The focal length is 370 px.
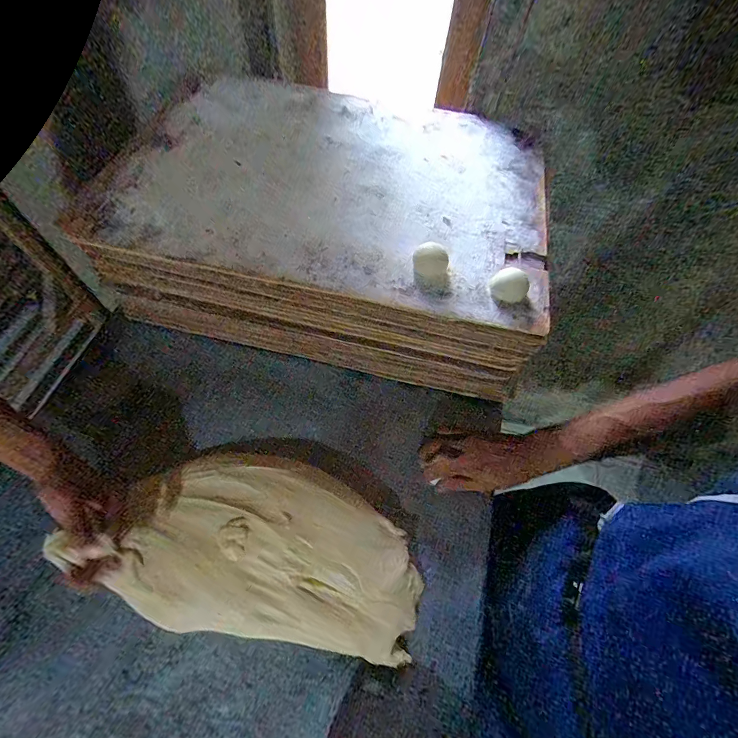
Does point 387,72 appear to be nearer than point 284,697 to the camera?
No

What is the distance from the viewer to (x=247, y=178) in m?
0.56

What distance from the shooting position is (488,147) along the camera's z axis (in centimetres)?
60.9

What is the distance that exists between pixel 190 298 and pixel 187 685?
462 millimetres

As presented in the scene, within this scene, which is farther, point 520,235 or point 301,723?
point 520,235

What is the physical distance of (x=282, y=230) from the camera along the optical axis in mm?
490

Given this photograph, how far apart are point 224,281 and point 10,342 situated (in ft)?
0.93

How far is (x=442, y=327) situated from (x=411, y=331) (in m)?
0.04

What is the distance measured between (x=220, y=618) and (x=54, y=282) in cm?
48.8

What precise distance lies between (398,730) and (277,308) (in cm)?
48.8

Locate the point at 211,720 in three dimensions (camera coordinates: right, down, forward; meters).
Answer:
(-0.159, 0.356, 0.375)

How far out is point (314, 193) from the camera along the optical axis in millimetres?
534

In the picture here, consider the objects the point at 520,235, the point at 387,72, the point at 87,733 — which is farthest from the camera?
the point at 387,72

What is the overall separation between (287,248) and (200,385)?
0.24 metres

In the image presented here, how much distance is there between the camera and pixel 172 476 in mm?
471

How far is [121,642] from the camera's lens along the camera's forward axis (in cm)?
40.2

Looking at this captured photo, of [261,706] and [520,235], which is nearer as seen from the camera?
[261,706]

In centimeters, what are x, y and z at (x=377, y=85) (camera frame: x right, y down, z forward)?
(2.3, -73.1, 95.6)

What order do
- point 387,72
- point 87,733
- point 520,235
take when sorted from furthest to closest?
point 387,72 → point 520,235 → point 87,733

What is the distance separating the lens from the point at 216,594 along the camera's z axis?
400 millimetres

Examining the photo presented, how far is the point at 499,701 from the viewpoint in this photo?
0.38 metres

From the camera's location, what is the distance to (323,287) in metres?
0.45

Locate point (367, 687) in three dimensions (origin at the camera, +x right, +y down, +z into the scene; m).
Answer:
(-0.002, 0.335, 0.390)
